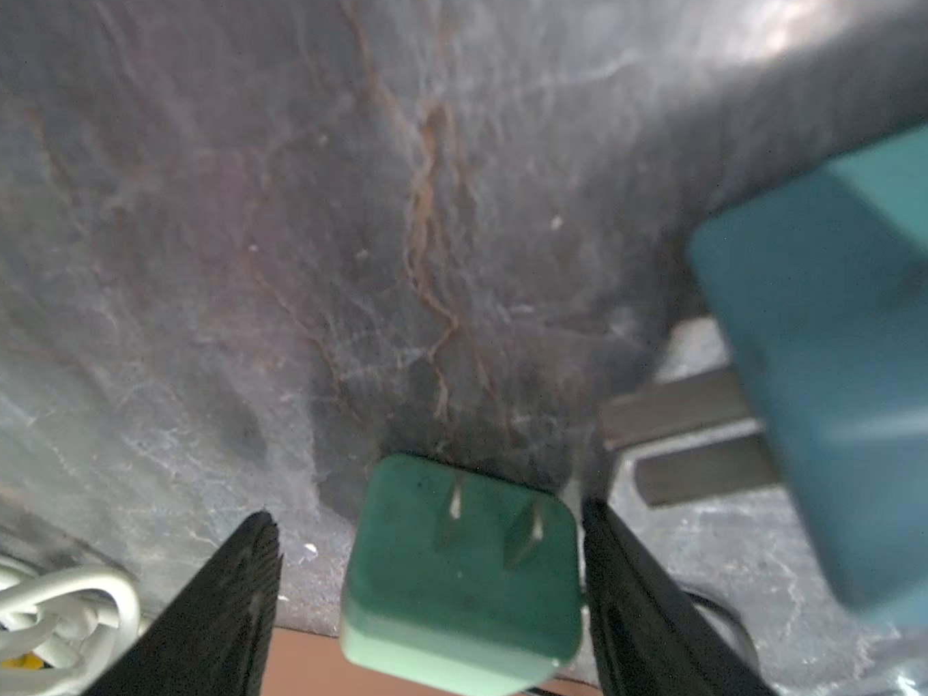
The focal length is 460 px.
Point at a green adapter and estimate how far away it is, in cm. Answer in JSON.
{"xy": [460, 572], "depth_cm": 8.3}
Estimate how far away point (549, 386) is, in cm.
7.5
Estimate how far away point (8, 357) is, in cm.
10.1
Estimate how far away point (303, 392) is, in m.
0.088
